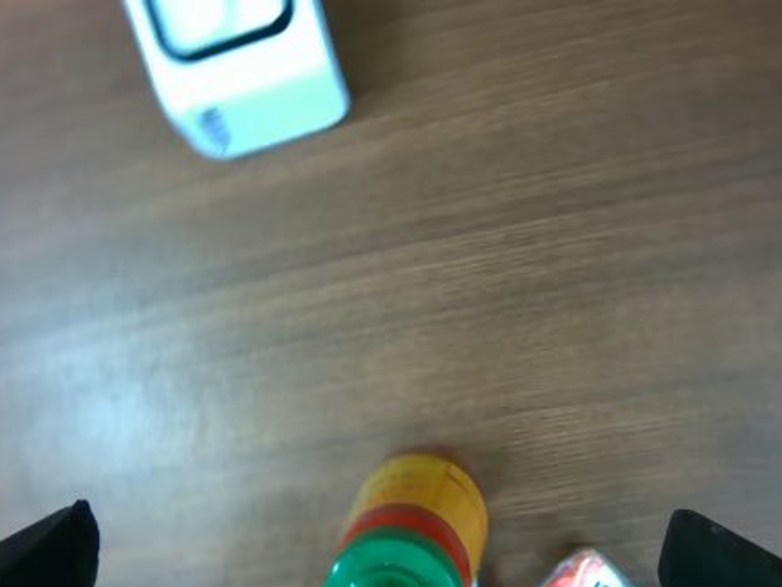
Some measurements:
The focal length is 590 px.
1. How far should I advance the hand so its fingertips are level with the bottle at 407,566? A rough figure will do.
5 cm
